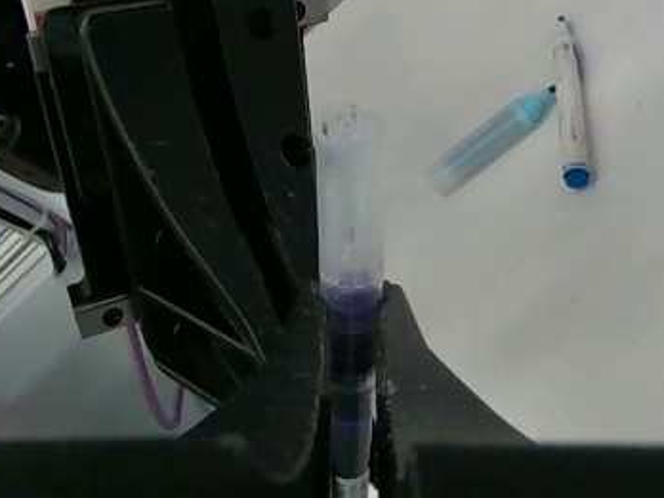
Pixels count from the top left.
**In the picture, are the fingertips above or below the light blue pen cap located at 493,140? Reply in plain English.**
In the picture, the fingertips are below the light blue pen cap located at 493,140.

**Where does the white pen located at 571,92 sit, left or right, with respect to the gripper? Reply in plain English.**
In the photo, the white pen located at 571,92 is found to the right of the gripper.

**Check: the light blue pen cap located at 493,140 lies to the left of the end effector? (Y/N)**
N

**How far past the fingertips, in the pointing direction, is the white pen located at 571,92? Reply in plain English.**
Moving straight along its axis, the tool tip reaches the level of the white pen located at 571,92 after 271 millimeters.

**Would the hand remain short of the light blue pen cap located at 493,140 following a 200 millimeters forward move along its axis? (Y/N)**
Y

